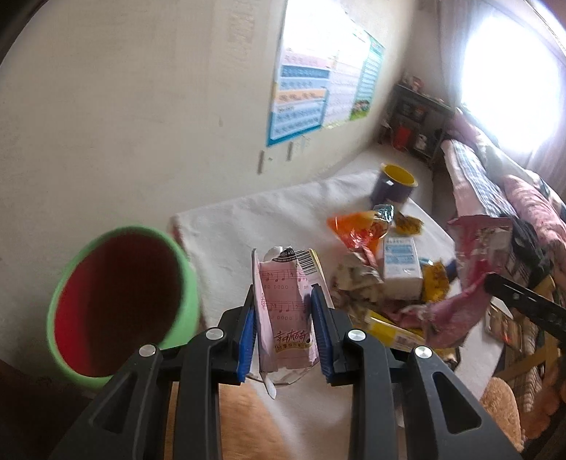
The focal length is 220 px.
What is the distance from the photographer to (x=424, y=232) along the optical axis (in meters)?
0.43

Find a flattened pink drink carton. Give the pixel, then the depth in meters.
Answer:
(282, 280), 0.111 meters

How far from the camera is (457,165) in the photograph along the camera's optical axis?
1.02m

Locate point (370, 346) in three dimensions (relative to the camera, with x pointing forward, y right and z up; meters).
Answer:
(0.067, 0.031, -0.041)

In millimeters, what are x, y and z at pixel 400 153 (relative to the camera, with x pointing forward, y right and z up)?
(2058, 1247, 834)

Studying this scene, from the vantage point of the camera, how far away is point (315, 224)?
38.8cm

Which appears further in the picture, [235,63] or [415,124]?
[415,124]

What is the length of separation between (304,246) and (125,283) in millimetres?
319

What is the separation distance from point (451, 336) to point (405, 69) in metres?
2.76

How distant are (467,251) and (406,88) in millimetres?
2437

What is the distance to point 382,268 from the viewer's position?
0.28 metres

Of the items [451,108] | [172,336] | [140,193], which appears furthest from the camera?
[451,108]

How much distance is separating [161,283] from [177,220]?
0.349 ft

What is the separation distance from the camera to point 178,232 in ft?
1.07

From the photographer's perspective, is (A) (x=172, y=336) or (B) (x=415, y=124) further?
(B) (x=415, y=124)

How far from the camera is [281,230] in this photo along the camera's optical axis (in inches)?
14.41

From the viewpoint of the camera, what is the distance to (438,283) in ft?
0.78

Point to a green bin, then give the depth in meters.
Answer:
(122, 233), 0.273 meters

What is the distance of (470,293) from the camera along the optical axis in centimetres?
13.9
